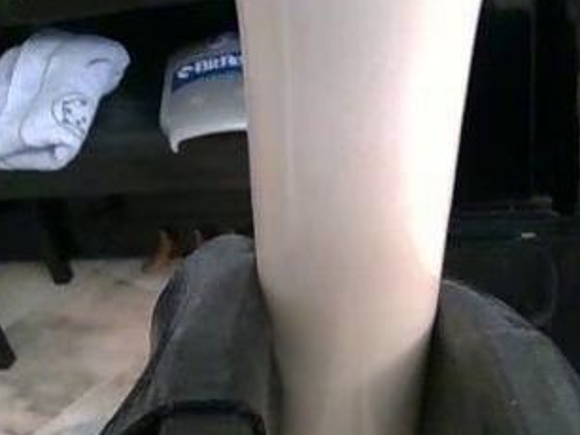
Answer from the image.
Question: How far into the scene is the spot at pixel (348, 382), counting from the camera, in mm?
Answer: 86

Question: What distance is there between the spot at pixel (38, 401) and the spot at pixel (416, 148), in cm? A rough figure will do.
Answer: 131

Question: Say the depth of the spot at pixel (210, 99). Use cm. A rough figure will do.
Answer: 98

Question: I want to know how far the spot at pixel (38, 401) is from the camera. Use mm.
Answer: 1272

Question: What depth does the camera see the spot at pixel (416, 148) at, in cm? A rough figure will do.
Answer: 7

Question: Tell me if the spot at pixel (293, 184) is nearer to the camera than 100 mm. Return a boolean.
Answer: True

